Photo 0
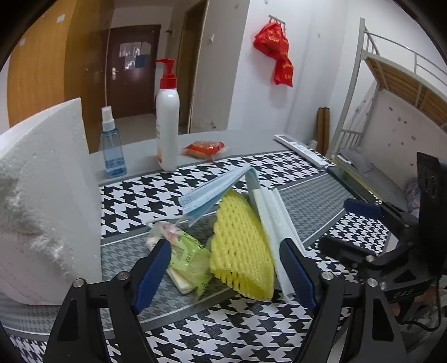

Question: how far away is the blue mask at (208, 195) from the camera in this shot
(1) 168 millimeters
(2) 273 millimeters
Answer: (1) 168 millimeters

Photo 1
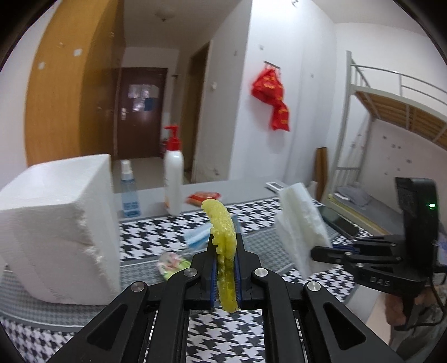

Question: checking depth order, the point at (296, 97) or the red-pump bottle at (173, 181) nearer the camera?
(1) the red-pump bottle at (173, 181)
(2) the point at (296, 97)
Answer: (1) the red-pump bottle at (173, 181)

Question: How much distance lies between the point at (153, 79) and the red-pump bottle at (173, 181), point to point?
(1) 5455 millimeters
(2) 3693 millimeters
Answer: (2) 3693 millimeters

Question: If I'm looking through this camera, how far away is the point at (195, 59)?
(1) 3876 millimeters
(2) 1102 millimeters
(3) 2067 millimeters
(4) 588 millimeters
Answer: (3) 2067 millimeters

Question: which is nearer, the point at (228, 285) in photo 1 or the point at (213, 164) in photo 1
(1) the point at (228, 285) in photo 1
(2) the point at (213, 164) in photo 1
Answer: (1) the point at (228, 285) in photo 1

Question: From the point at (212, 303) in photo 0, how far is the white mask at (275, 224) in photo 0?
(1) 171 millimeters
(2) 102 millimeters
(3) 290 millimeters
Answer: (2) 102 millimeters

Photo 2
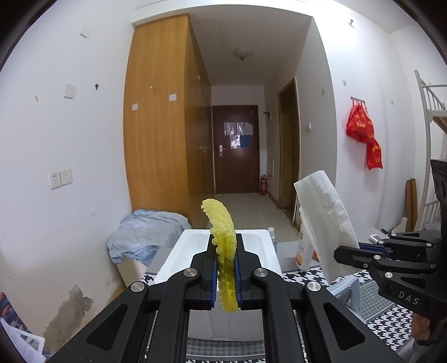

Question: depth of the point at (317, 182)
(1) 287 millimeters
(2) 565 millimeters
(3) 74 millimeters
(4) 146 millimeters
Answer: (4) 146 millimeters

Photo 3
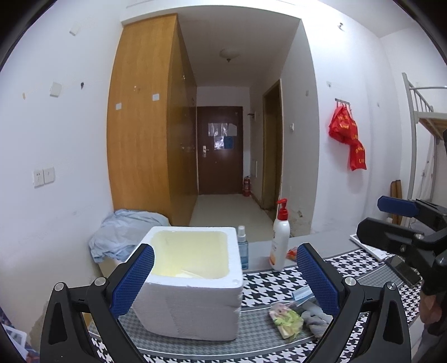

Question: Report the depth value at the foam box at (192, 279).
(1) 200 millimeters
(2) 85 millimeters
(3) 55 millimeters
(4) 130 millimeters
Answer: (1) 200 millimeters

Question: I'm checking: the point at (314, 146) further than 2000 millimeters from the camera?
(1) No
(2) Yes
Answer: (1) No

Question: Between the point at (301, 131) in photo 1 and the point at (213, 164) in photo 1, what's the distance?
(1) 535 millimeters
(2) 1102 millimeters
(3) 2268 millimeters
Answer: (2) 1102 millimeters

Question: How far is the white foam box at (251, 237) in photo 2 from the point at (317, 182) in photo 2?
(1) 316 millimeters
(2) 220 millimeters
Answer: (2) 220 millimeters

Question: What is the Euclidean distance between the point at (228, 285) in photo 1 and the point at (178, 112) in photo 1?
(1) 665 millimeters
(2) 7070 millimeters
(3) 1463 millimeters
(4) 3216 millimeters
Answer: (4) 3216 millimeters

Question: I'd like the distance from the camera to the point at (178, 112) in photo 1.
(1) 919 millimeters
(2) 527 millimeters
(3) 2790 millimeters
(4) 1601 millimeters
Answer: (3) 2790 millimeters

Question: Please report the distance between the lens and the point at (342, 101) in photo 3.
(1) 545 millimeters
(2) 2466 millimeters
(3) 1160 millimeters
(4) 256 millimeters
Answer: (3) 1160 millimeters

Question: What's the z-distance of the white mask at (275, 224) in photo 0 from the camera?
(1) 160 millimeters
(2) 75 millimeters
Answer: (1) 160 millimeters

